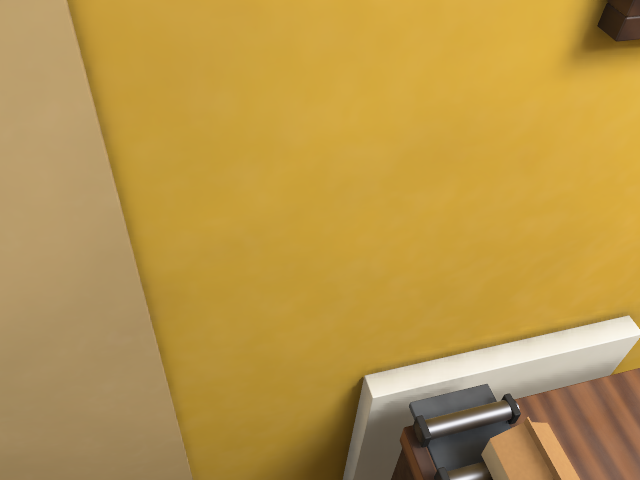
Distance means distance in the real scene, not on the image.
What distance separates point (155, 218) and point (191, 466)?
0.544 metres

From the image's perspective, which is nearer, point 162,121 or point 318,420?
point 162,121

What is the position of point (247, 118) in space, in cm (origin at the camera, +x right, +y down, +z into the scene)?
(-6.0, -10.0, 48.9)

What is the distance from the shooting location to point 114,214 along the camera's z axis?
0.516 meters

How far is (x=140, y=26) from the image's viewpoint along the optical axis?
0.409 m

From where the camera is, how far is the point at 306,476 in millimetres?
1092

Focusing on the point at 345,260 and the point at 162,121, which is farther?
the point at 345,260

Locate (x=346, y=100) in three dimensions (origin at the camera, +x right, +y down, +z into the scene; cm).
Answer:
(2.3, -11.9, 50.3)

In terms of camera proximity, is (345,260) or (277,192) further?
(345,260)

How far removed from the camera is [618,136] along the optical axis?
2.089 ft

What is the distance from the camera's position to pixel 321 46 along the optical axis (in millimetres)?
459

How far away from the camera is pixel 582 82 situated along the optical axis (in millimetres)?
564

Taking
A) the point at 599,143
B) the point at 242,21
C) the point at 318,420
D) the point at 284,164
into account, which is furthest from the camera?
the point at 318,420

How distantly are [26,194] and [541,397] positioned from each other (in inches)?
27.68

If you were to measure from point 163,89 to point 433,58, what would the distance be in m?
0.223

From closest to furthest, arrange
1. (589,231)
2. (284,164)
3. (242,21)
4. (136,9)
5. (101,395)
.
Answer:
(136,9)
(242,21)
(284,164)
(101,395)
(589,231)

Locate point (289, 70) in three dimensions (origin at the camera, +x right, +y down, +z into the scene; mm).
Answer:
(-24, -134, 467)

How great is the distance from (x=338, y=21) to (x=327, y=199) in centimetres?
18.5

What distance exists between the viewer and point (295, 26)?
441 mm

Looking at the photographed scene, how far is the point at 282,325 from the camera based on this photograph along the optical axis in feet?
2.357

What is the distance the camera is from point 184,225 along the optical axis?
0.555 meters

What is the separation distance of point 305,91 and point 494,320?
51.7cm

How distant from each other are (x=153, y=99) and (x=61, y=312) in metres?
0.259
